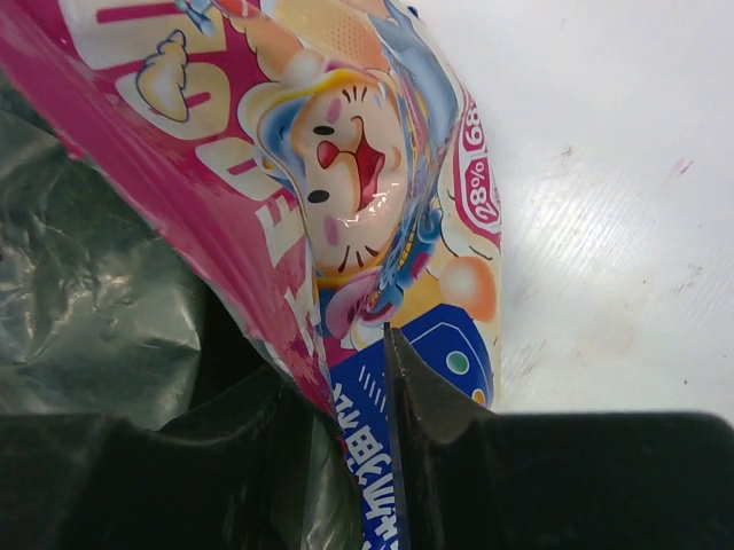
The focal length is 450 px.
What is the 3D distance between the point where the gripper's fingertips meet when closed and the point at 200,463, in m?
0.10

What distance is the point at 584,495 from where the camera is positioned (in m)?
0.03

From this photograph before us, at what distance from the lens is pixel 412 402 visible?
0.08 metres

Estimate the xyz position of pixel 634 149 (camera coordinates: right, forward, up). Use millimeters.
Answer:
(201, 338, 97)

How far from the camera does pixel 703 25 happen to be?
320 mm

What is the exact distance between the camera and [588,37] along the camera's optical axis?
33.1 centimetres

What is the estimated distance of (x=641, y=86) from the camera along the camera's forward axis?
331mm

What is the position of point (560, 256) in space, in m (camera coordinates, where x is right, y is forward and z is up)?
(0.151, 0.356, 0.017)

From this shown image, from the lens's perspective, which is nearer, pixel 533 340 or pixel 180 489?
pixel 180 489

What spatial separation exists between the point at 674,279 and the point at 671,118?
4.79 inches

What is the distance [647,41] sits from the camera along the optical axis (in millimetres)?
326

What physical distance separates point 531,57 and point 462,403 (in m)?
0.33

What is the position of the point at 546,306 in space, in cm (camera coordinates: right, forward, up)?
(14.3, 36.4, -2.4)

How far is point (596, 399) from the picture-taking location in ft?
1.21

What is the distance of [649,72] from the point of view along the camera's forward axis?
0.33m

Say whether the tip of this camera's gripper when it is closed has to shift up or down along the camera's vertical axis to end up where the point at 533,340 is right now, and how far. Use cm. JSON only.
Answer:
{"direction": "down", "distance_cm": 3.3}

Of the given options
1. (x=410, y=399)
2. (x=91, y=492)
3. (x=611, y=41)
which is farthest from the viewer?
(x=611, y=41)

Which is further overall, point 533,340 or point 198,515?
point 533,340

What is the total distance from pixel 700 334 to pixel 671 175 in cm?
12.7

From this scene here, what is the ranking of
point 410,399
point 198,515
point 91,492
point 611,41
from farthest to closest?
1. point 611,41
2. point 410,399
3. point 198,515
4. point 91,492

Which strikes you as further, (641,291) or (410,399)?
(641,291)

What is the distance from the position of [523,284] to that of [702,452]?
0.35 m

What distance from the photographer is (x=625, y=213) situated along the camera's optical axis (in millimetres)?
346

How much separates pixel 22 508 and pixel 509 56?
383mm

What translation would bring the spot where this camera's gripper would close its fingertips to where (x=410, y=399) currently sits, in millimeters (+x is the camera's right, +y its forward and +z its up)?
(14, -63, -4)

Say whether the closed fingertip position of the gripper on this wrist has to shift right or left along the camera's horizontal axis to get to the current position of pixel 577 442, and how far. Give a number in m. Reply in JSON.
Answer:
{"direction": "right", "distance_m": 0.021}
